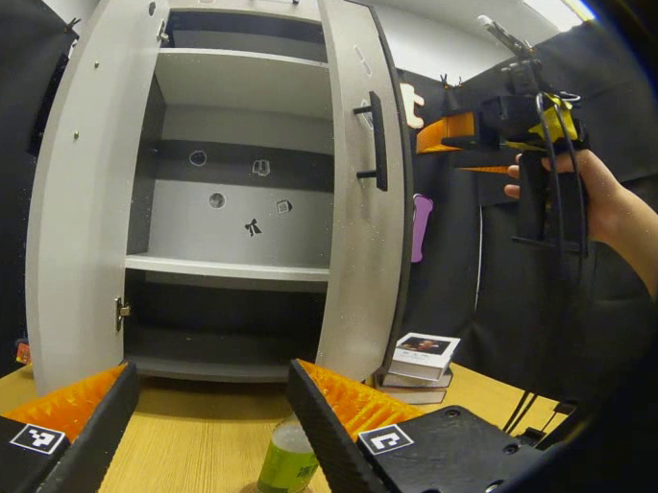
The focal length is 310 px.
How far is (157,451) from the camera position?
0.314 meters

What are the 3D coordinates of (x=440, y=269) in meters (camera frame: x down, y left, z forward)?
(0.112, -0.480, 1.249)

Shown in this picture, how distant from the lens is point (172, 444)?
0.344m

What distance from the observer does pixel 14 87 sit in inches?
18.40

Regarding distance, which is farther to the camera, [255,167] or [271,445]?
[255,167]

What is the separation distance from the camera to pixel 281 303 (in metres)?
0.717

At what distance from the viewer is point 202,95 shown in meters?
0.587

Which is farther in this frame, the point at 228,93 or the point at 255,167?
the point at 255,167

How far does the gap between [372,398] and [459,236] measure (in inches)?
50.83

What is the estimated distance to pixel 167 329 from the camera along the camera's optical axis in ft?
1.911

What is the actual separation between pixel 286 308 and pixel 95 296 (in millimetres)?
499

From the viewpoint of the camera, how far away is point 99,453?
0.060 m

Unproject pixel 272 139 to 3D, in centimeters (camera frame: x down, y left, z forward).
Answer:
(-29.7, 12.6, 71.3)

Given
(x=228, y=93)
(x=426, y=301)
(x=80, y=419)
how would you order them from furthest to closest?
(x=426, y=301) > (x=228, y=93) > (x=80, y=419)

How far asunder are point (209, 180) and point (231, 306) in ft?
1.104

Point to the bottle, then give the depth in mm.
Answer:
(285,462), 228 mm

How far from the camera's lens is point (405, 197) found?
550 mm

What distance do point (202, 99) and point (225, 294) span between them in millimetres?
525
